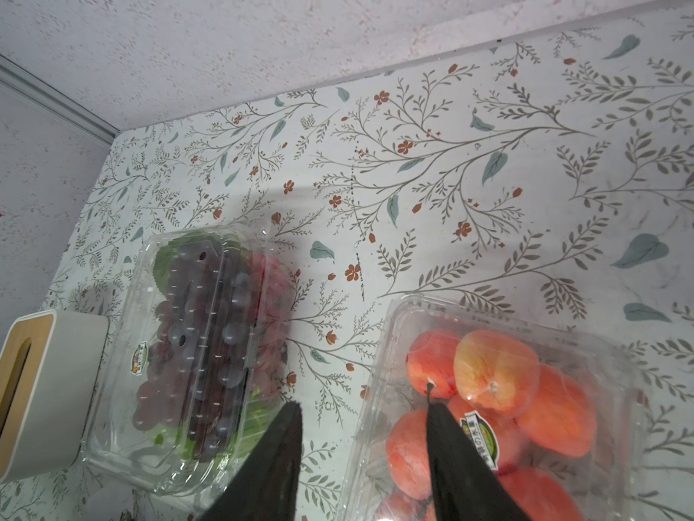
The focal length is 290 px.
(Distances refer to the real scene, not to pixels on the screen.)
The straight-line distance between pixel (657, 258) and pixel (679, 97) is 0.123 meters.
The depth of pixel (333, 202) is 0.322 meters.
Measured point to point, pixel (247, 118) and pixel (444, 356) are 0.421 meters apart.
The distance from the camera to pixel (444, 356) is 0.187 meters.
For pixel (679, 97) versus pixel (194, 54), the deeper object is pixel (194, 54).
Between pixel (657, 258) and pixel (247, 118), the one that lies farther from the camera is pixel (247, 118).
Judging by eye, pixel (396, 494) is 0.185 meters from the camera.
